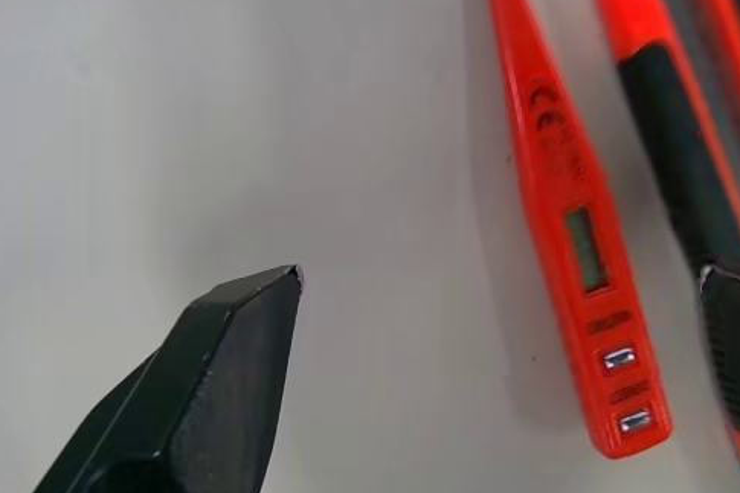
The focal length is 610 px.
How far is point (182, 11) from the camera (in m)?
0.11
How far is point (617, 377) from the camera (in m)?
0.12
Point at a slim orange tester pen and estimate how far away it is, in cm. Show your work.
Pixel: (574, 215)
Endpoints: (519, 180), (595, 158)
Size in the image = √((595 - 519)² + (180 - 158)²) = 79 px
Actual size ≈ 1.6 cm
Distance from the camera = focal length · actual size / size in the image = 610 · 1.6 / 79 = 12.4 cm
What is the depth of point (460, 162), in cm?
12.3
